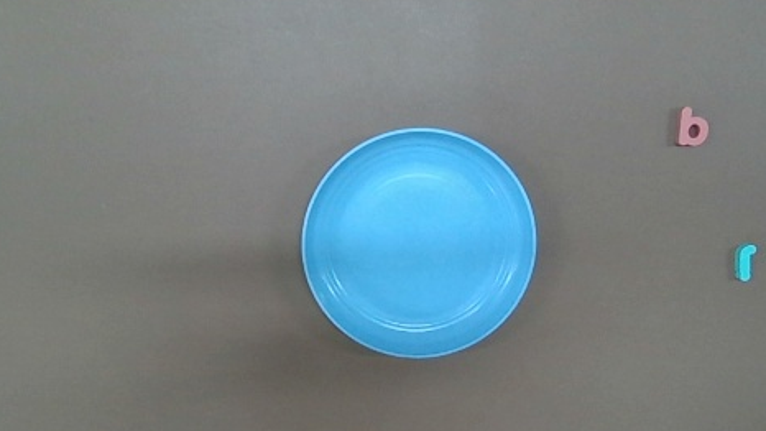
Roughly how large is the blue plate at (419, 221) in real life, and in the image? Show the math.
Physical size ≈ 19.5 cm
Opposite edges: (303, 243), (535, 243)
Size in the image = 535 - 303 = 232 px
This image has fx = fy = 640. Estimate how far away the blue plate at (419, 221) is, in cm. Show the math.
Distance from the camera = focal length × physical size / size in the image = 640 × 19.5 / 232 = 53.8 cm
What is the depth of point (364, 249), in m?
0.552
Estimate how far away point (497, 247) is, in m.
0.550
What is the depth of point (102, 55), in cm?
52.3
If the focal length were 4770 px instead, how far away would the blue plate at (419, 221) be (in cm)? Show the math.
Distance from the camera = focal length × physical size / size in the image = 4770 × 19.5 / 232 = 400.9 cm
